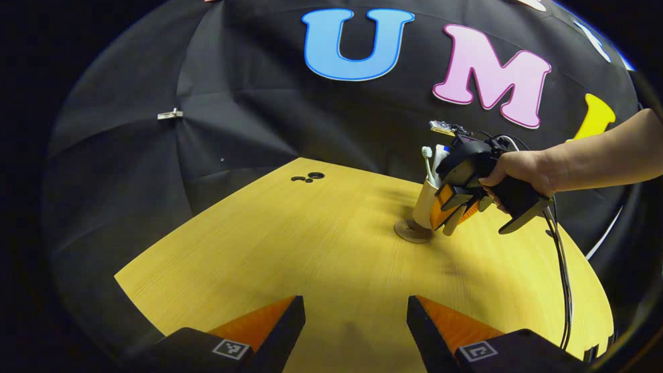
At which pixel can you see a coaster, and how far away, in millimeters?
(407, 232), 434 mm
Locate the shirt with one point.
I don't see any shirt in this image.
Less than 140 mm between the lens and the spot at pixel (451, 281)?
No
Based on this photo, what's the distance between the spot at pixel (319, 332) and the spot at pixel (195, 124)? I need it in millimeters. Use a full sentence.
The actual distance between the spot at pixel (319, 332) and the spot at pixel (195, 124) is close to 750 mm.
